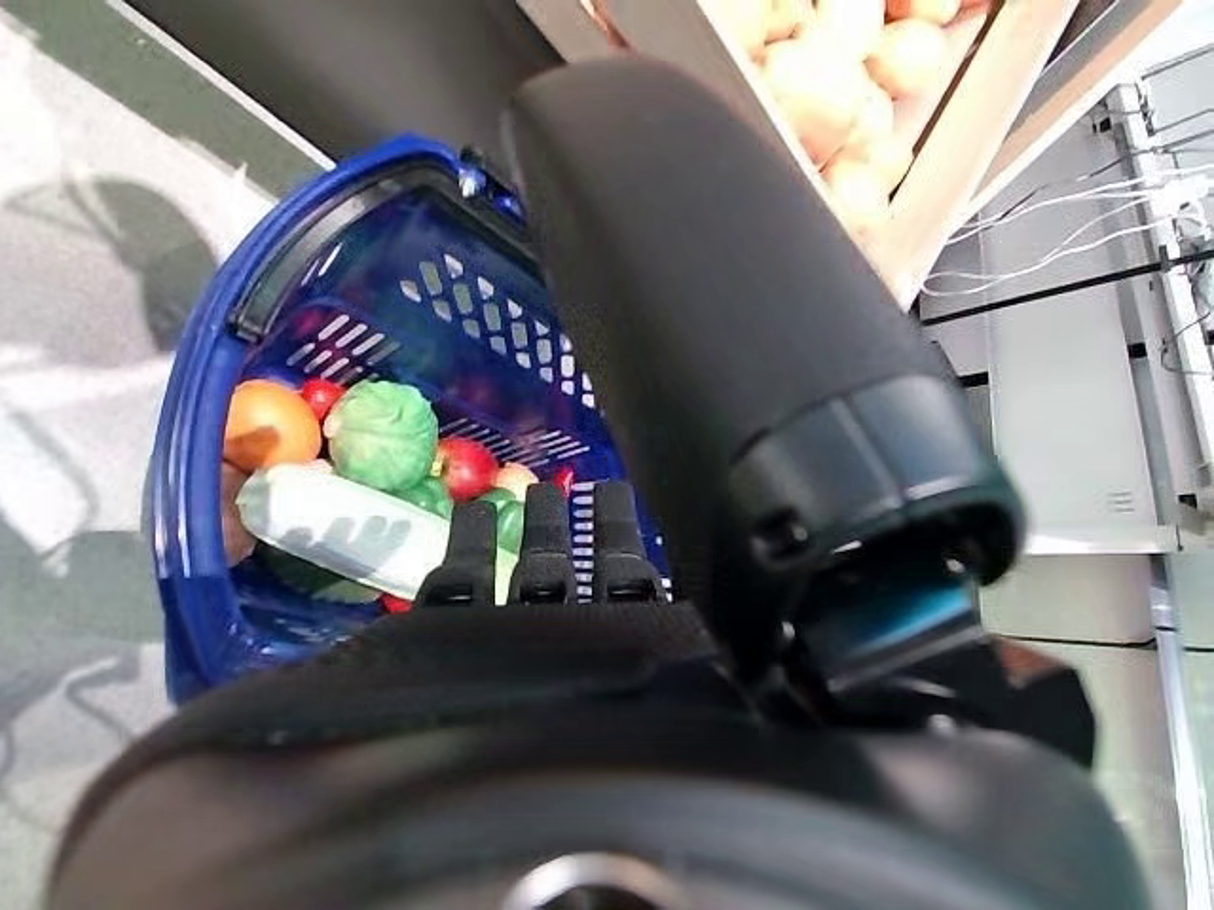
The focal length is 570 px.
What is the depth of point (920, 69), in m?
0.40
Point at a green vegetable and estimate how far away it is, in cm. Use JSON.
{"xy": [382, 431], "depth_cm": 50.1}
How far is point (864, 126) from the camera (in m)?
0.38
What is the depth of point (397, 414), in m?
0.51
